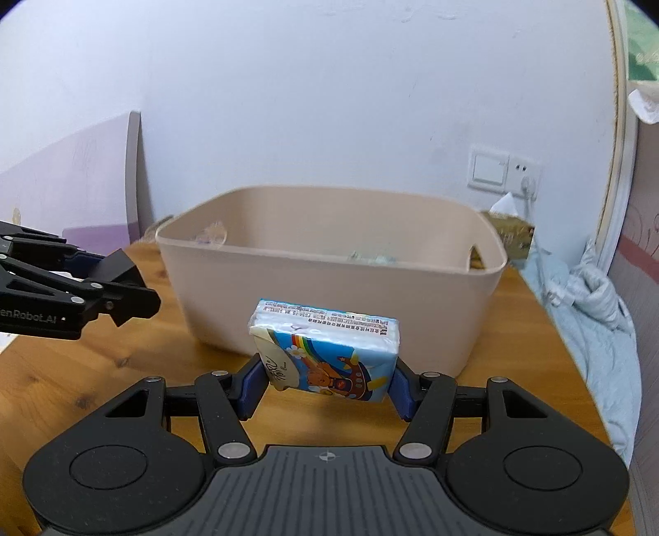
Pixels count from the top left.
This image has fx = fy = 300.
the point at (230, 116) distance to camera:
23 in.
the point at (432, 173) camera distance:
23 in.
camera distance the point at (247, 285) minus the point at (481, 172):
-13 in.
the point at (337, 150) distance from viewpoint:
24 in.
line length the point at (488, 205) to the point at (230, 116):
24 in.
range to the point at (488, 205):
23 in.
